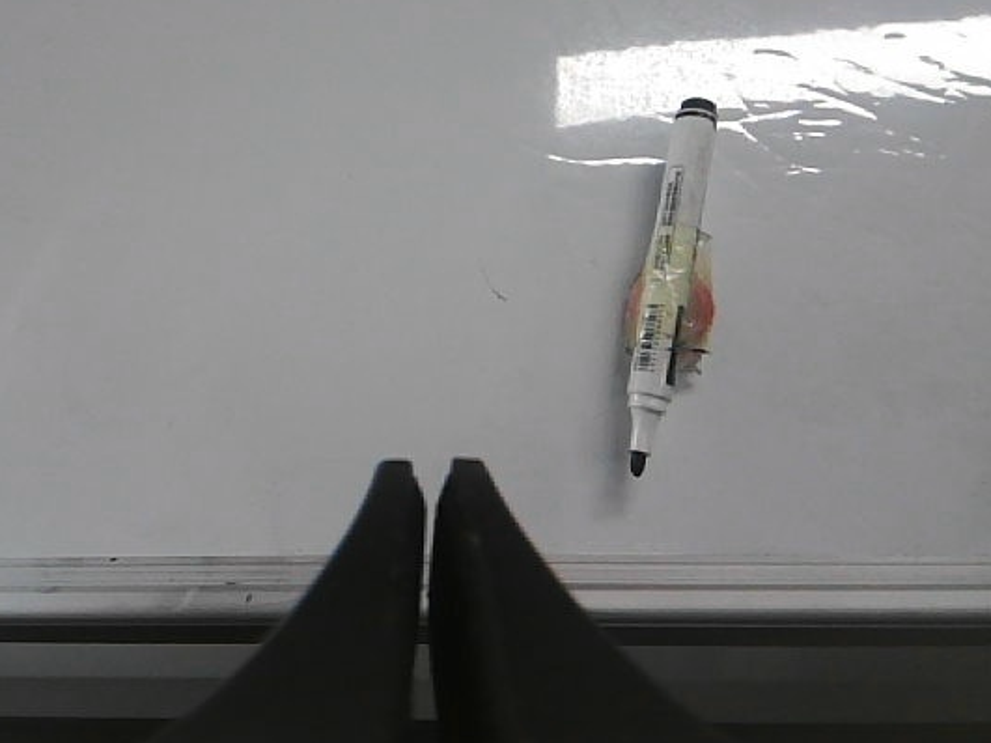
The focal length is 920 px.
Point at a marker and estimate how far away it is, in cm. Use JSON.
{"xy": [667, 269], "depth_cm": 32.0}
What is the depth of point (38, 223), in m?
0.370
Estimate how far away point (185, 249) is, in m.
0.362
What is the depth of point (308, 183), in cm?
36.9
